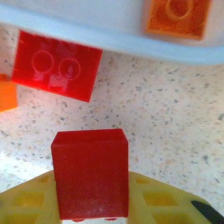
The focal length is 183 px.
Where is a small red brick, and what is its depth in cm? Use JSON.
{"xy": [89, 173], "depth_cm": 7.4}
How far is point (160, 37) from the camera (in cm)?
10.1
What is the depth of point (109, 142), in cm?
7.2
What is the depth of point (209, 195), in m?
0.138
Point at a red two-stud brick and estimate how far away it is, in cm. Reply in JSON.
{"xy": [55, 65], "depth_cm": 10.5}
